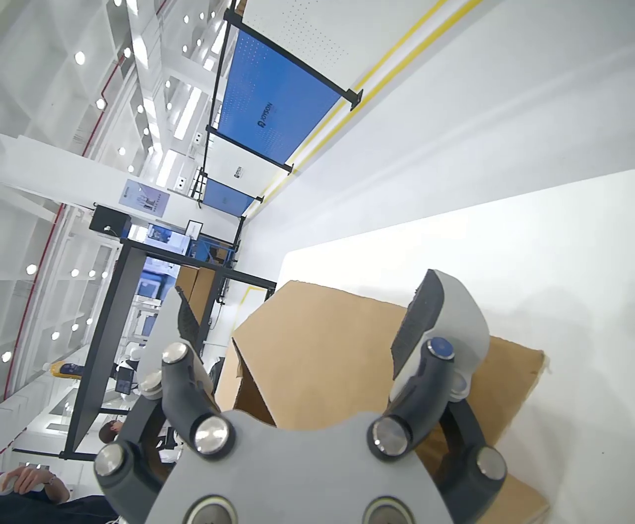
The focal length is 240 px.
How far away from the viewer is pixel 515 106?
85.1 cm

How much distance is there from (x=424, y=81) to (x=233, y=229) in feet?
10.698

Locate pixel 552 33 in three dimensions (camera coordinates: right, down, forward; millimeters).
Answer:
(901, -852, 769)

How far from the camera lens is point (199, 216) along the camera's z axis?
12.154ft

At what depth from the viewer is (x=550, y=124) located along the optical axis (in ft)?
2.381

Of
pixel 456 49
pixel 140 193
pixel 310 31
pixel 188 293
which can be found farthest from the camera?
pixel 140 193

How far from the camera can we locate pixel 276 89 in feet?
7.033

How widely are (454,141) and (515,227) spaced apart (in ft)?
3.638

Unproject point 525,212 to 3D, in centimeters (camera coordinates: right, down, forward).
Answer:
(17.9, -4.0, 19.5)

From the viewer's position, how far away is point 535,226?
0.187 meters

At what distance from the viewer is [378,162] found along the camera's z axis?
5.039 feet

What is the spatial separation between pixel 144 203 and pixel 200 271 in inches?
131.03

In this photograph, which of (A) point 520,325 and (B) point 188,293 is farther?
(B) point 188,293

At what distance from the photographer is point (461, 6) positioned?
4.111 feet

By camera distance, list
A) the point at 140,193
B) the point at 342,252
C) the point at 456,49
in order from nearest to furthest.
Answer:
the point at 342,252 → the point at 456,49 → the point at 140,193

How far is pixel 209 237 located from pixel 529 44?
3.850 metres

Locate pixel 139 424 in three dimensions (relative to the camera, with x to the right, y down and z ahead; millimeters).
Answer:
(-54, 51, 73)

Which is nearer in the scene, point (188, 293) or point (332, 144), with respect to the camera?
point (188, 293)

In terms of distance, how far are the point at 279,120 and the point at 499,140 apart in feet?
7.139

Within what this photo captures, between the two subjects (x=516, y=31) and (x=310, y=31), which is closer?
(x=516, y=31)

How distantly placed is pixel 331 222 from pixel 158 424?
177.6 cm

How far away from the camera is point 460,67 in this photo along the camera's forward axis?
1.154 meters

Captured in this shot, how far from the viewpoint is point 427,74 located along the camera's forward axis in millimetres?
1370
